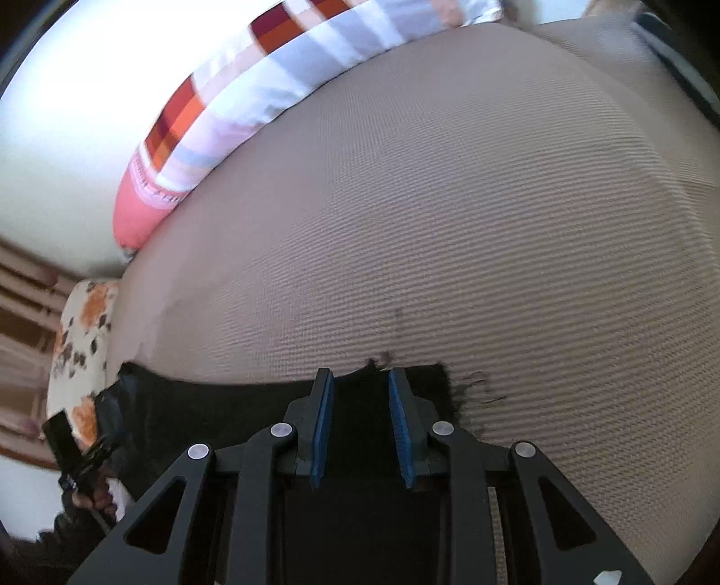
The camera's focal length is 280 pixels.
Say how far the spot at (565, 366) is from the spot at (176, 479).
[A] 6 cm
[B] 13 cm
B
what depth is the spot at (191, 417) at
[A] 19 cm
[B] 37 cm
A
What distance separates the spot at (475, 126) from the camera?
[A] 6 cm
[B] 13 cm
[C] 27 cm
B
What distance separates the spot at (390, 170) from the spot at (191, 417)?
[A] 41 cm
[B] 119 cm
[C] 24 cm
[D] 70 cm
C
